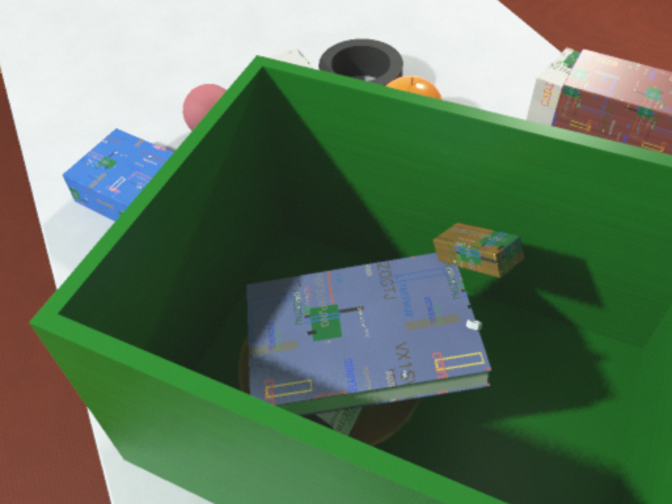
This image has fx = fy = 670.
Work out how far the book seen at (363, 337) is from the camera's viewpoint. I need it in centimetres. 52.3 centimeters
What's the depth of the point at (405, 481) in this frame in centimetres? 34.6 centimeters
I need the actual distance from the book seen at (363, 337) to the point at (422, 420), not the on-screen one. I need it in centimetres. 12.4 centimeters
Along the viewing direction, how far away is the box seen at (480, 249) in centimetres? 51.9 centimeters
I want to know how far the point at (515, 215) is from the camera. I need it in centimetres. 57.9 centimeters
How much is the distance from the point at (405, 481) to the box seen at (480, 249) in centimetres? 22.3 centimeters
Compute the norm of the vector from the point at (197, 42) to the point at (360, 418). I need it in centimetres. 63.4 centimeters
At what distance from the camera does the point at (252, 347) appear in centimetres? 52.9 centimeters
